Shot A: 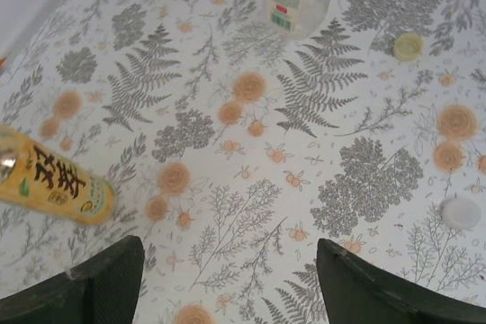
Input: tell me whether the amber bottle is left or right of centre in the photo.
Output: left
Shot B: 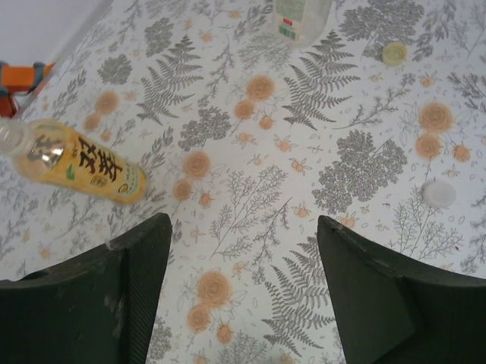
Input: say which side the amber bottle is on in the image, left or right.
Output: left
